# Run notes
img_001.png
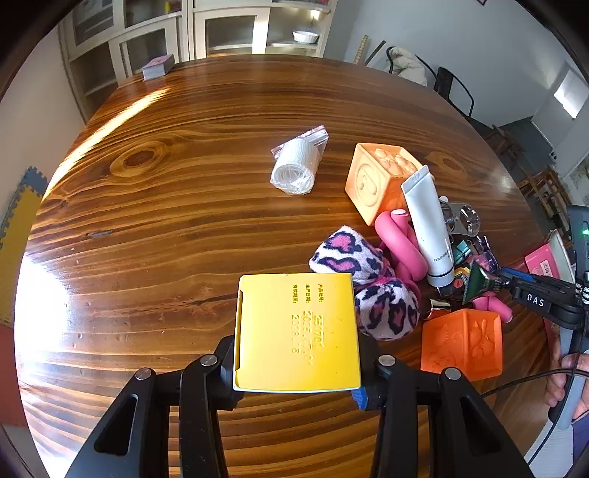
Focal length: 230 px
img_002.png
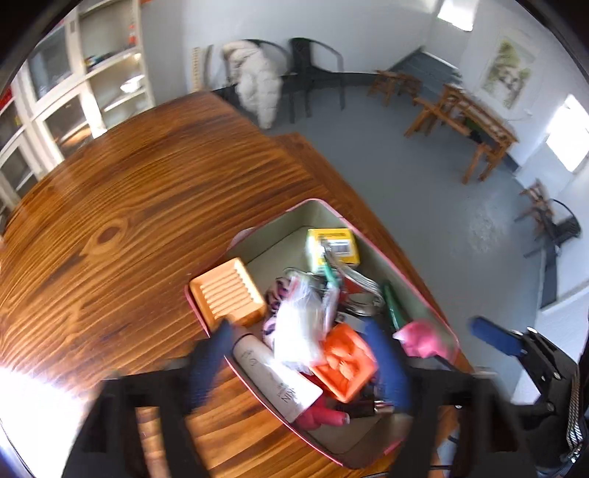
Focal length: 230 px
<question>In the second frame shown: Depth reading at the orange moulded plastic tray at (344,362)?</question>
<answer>About 176 mm.</answer>
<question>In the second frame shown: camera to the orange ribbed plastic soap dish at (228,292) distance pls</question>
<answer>About 190 mm.</answer>
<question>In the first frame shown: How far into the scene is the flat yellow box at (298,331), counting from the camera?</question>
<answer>About 75 mm.</answer>
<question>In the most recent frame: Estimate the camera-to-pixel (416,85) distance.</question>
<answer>About 2238 mm.</answer>
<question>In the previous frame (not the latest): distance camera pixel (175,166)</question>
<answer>About 197 mm.</answer>
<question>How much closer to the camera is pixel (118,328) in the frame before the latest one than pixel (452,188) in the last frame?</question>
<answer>1499 mm.</answer>
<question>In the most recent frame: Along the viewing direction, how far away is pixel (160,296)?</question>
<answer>About 231 mm.</answer>
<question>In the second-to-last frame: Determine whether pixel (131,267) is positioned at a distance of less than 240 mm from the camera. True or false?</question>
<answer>True.</answer>
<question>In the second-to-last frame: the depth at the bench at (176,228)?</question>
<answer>About 170 mm.</answer>
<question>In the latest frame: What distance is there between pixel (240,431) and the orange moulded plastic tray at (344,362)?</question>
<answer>About 132 mm.</answer>
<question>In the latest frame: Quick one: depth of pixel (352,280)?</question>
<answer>About 212 mm.</answer>
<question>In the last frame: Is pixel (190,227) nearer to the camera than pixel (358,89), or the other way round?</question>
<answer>Pixel (190,227).</answer>
